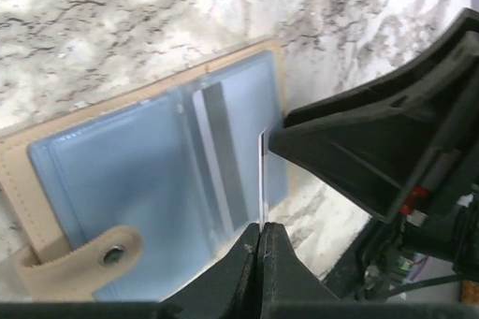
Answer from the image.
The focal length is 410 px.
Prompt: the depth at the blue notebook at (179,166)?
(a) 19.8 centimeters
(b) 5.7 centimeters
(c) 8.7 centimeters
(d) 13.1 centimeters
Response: (a)

